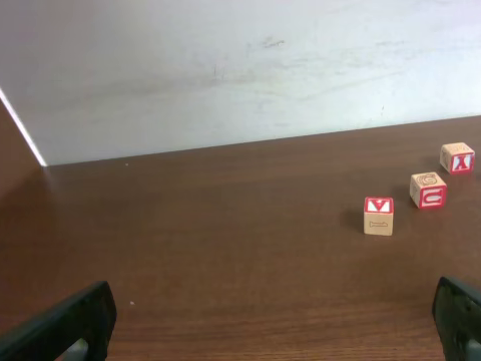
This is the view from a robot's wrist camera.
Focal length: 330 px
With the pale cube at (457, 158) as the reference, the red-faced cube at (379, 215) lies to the left in the picture.
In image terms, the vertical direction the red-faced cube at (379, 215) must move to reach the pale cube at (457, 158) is up.
